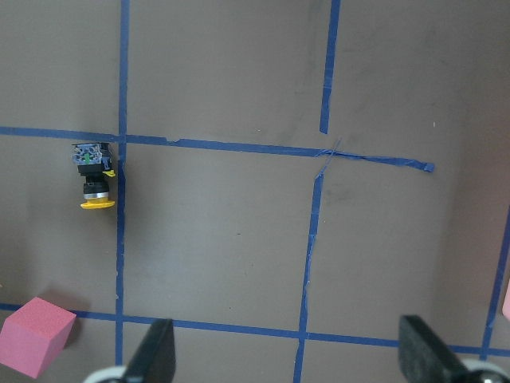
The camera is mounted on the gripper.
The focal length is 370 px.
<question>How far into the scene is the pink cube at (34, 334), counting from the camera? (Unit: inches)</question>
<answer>17.1 in</answer>
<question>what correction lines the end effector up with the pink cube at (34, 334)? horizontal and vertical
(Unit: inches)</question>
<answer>10.9 in to the left; 5.4 in down</answer>
